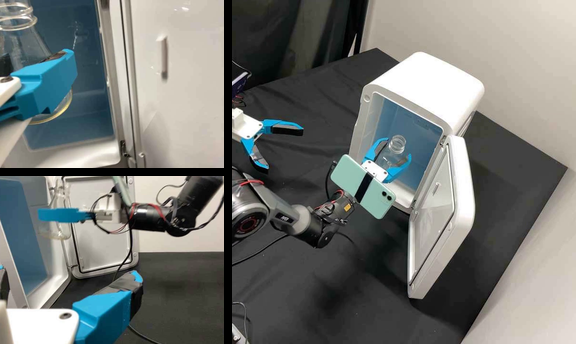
Any idea how far the spot at pixel (x=16, y=281) is from the spot at pixel (x=24, y=304)?
A. 86 millimeters B. 49 millimeters C. 16 millimeters D. 28 millimeters
=> B.
camera to the spot at pixel (x=221, y=301) distance pls
A. 1599 millimeters B. 403 millimeters C. 1010 millimeters D. 638 millimeters
=> B.
Using depth, how far is the spot at pixel (x=6, y=199) from the spot at pixel (x=146, y=254)?
A. 1690 millimeters B. 2929 millimeters C. 975 millimeters D. 563 millimeters
=> D.
Camera-to-spot at pixel (x=36, y=222) range?
A. 314 millimeters B. 200 millimeters C. 494 millimeters
=> C.
